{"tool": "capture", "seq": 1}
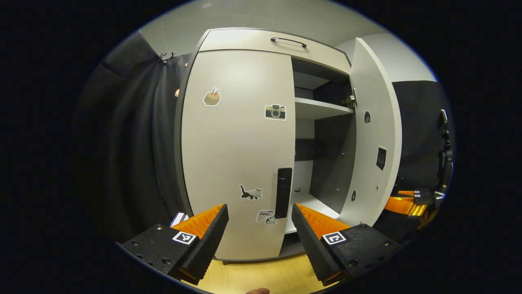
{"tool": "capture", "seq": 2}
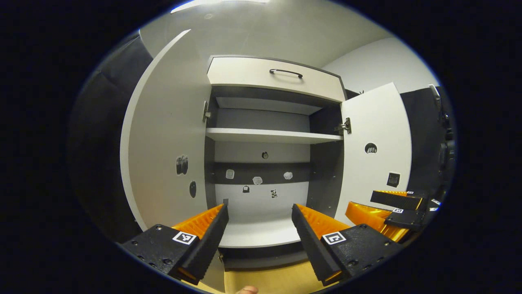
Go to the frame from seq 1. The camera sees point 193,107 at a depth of 9.1 inches.
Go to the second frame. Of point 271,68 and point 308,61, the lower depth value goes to point 271,68.
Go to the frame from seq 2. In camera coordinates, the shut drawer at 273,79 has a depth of 12.9 inches.
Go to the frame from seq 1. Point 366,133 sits 11.5 inches from the camera.
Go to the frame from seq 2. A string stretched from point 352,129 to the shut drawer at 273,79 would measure 11.5 inches.
